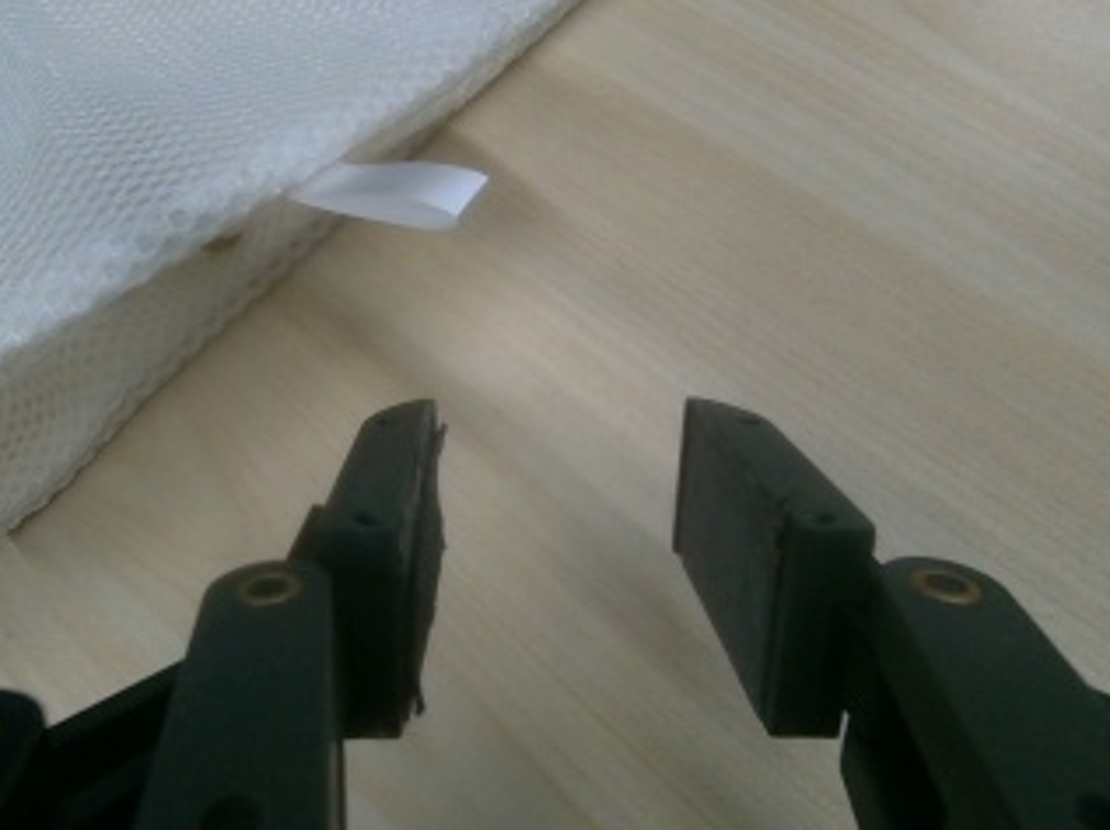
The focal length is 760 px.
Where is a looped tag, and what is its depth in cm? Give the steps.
Location: (393, 187)
Endpoints: (308, 180), (471, 201)
Size in pixels = sqrt((471 - 308)**2 + (201 - 180)**2) = 164 px
True size ~ 3.9 cm
Depth = focal length * true size / size in pixels = 760 * 3.9 / 164 = 18.1 cm
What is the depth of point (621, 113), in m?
0.18
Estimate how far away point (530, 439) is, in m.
0.16
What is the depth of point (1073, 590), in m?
0.14
